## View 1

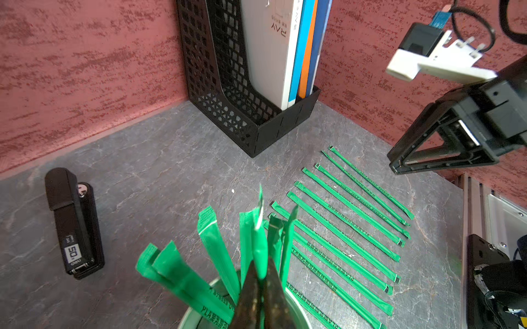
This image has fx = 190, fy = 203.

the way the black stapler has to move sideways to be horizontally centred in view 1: right.
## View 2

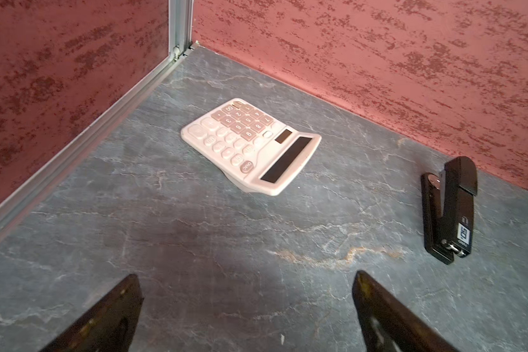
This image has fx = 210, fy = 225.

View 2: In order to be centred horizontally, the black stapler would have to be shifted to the left.
